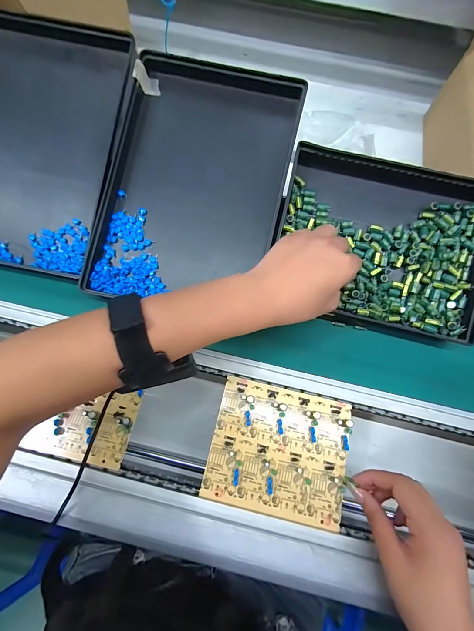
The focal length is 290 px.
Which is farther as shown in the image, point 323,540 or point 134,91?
point 134,91

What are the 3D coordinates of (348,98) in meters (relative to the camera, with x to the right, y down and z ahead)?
(0.234, -0.456, 0.606)

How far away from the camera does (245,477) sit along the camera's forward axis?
28.9cm

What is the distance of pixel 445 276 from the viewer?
315 mm

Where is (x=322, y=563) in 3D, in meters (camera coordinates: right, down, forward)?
(0.076, 0.220, 0.256)

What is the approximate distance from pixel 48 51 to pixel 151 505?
51.1 cm

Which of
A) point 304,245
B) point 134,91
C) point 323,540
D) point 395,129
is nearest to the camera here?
point 304,245

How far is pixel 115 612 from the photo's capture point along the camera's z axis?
29.5 centimetres

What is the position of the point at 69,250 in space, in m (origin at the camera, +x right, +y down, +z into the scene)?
(-0.196, -0.077, 0.339)

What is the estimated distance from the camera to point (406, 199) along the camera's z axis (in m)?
0.340

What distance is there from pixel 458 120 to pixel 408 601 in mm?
634

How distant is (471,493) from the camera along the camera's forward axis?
0.391 meters

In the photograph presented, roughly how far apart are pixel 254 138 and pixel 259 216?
9.4 centimetres

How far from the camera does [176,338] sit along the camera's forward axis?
0.202 meters

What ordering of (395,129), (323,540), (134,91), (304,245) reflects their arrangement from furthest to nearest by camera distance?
(395,129), (134,91), (323,540), (304,245)

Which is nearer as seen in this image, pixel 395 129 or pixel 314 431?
pixel 314 431

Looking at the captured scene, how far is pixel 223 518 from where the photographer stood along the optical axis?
271 mm

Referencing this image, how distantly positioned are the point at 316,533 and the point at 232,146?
414mm

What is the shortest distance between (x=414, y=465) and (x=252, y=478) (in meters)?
0.265

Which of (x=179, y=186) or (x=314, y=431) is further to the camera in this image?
(x=179, y=186)

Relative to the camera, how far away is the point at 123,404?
0.307 meters

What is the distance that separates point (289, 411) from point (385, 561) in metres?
0.139

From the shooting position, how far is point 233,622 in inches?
11.36
